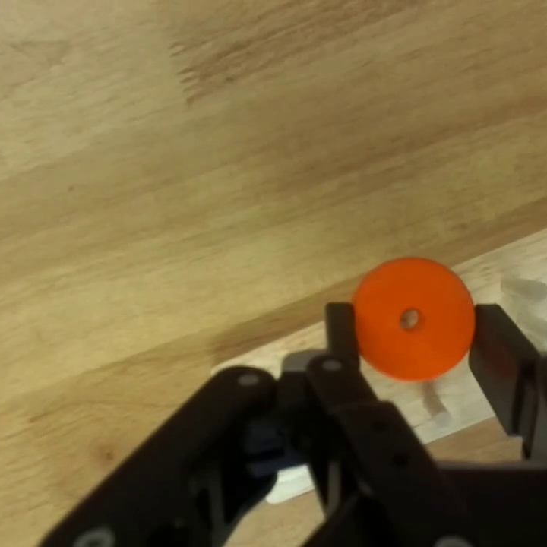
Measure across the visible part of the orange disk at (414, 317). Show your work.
Real span ≈ 3.5 cm
Endpoints: (407, 258), (422, 380)
Apparent span = √((422 - 407)² + (380 - 258)²) = 123 px
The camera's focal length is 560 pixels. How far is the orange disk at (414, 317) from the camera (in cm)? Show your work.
Depth = focal length · real span / apparent span = 560 · 3.5 / 123 = 15.9 cm
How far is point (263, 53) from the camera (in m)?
0.20
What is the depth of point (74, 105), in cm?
20.1
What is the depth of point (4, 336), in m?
0.21
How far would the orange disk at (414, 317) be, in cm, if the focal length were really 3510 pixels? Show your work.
Depth = focal length · real span / apparent span = 3510 · 3.5 / 123 = 99.9 cm
